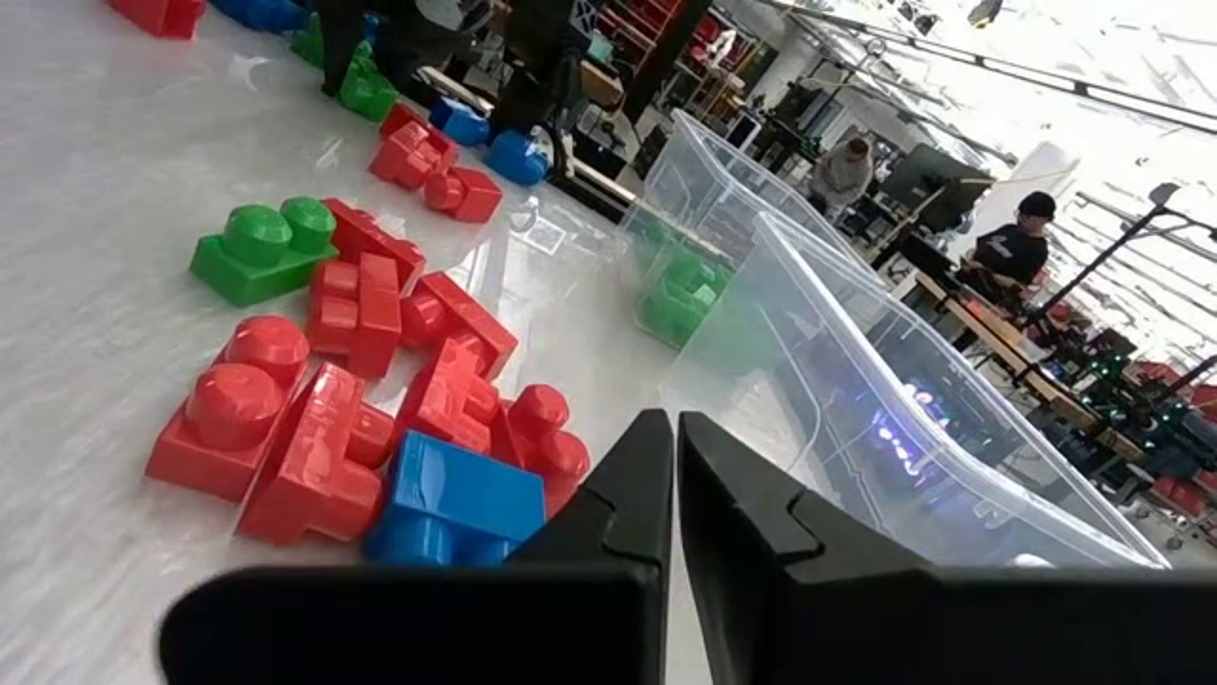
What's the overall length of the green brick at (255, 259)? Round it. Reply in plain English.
Somewhere around 7 cm.
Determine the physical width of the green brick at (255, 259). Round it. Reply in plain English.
My estimate is 4 cm.
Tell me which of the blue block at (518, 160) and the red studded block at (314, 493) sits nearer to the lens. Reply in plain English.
The red studded block is the nearer one.
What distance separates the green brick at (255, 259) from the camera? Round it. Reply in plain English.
29 cm, roughly.
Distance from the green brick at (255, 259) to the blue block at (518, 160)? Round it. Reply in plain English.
roughly 40 cm
